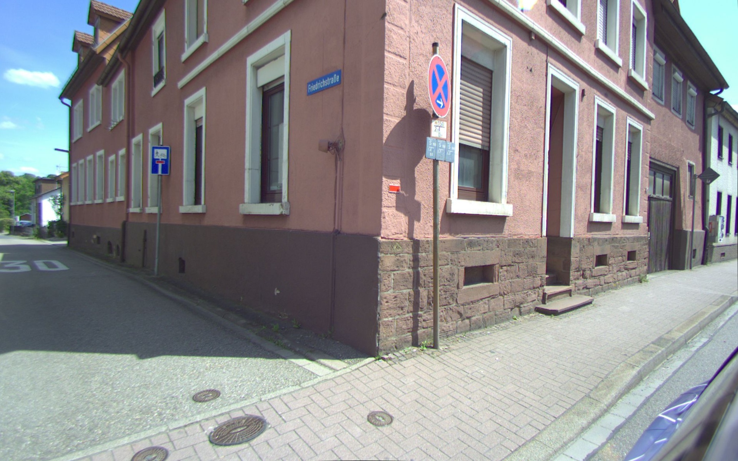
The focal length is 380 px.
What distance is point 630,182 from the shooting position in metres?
9.47

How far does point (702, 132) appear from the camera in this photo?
14.1 m

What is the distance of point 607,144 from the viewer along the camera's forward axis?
804 cm

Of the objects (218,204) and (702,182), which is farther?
(702,182)

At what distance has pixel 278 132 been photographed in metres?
5.49

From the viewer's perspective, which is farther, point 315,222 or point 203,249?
point 203,249

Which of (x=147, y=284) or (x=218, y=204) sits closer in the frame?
(x=218, y=204)

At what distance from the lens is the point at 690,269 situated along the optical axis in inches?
473

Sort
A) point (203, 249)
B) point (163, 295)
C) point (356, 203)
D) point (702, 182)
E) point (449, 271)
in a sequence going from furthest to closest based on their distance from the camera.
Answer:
point (702, 182), point (203, 249), point (163, 295), point (449, 271), point (356, 203)

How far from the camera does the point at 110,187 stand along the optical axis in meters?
14.8

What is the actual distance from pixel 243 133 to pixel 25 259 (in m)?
11.4

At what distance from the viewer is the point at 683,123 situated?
12.5m

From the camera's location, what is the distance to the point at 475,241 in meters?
4.66

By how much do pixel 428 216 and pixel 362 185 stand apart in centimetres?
80

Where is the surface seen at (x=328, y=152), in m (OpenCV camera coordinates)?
(-0.40, -0.81, 4.36)

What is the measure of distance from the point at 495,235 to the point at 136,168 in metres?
11.1

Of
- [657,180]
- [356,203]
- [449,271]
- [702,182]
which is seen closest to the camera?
[356,203]

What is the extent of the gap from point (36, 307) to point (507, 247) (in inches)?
260

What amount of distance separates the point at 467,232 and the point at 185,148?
628 centimetres

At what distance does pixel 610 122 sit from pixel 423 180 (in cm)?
617

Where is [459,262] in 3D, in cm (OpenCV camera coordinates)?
(112, 41, 447)

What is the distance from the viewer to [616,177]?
8.09m

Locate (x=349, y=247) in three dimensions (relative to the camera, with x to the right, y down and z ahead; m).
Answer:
(-0.15, 0.22, 3.99)
